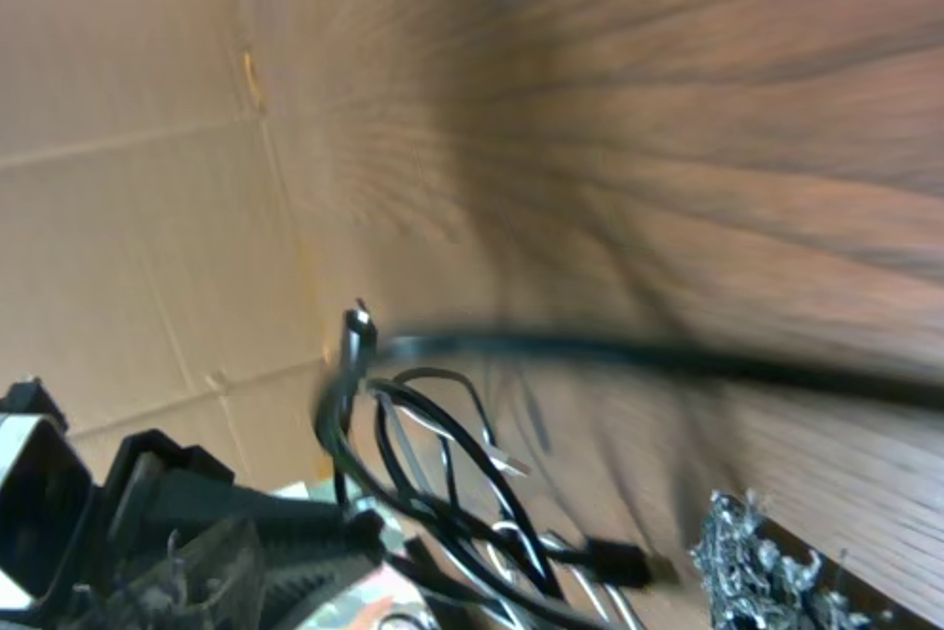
| the wood grain left/right of gripper | Right |
| fingers-to-wood grain vertical offset, gripper frame | Up by 4.9 centimetres |
